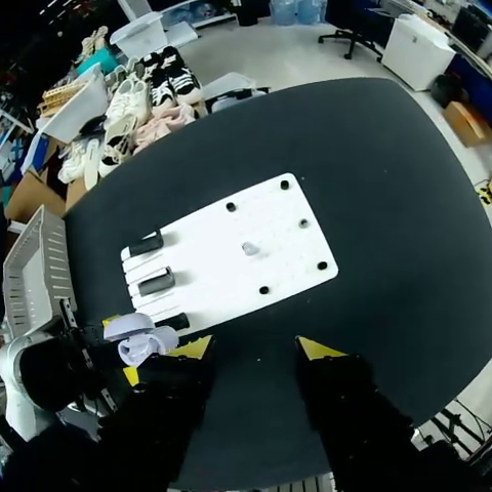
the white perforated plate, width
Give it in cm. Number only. 15.8
